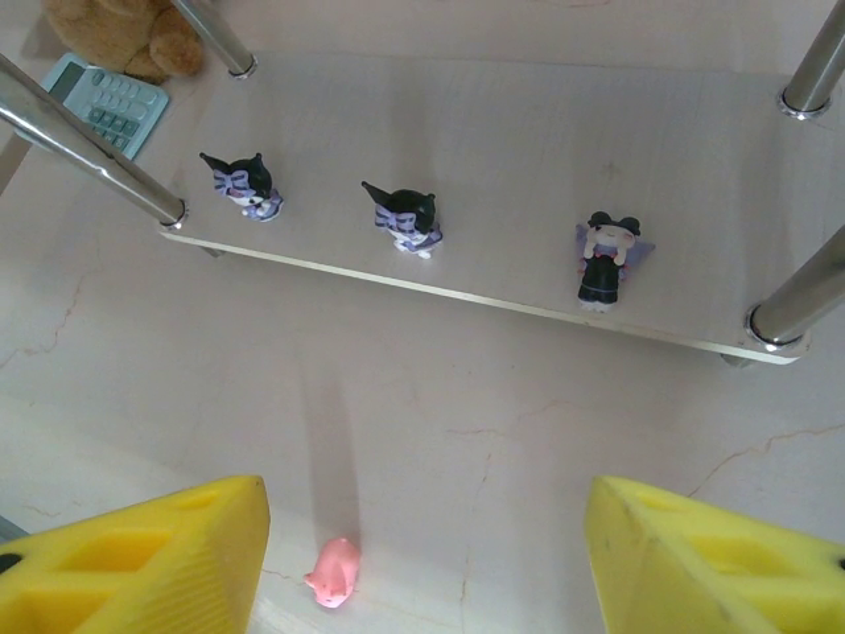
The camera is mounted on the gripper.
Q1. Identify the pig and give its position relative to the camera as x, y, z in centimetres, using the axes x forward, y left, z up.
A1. (35.9, 6.0, -18.2)

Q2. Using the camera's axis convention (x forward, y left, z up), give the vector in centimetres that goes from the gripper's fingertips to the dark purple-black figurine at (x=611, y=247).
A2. (21.2, -11.2, 7.5)

